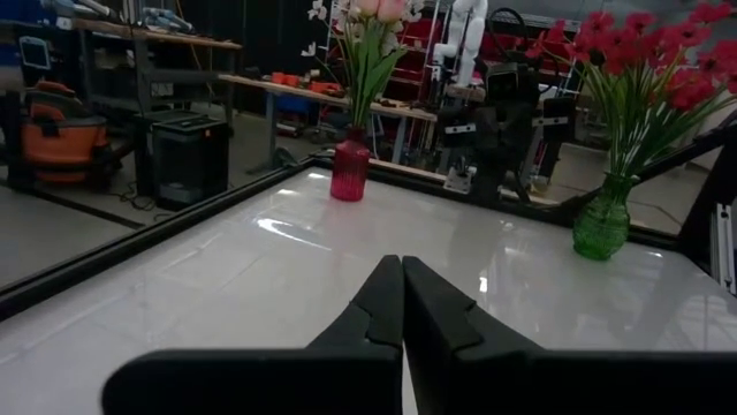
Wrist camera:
If the photo were read like a map with north at the top, which of the green vase seen at [602, 223] or the red vase seen at [351, 151] would be further north?
=> The red vase.
Should I tell a person facing the camera to turn to their right from the red vase seen at [351, 151] to find the green vase seen at [602, 223]?
=> No.
Numbering them 1 and 2 from the right in this photo, which gets number 1, the red vase seen at [351, 151] or the green vase seen at [602, 223]?
=> The green vase.
Cutting away the image from the bottom up, is the green vase seen at [602, 223] gone before the red vase seen at [351, 151]?
=> Yes.
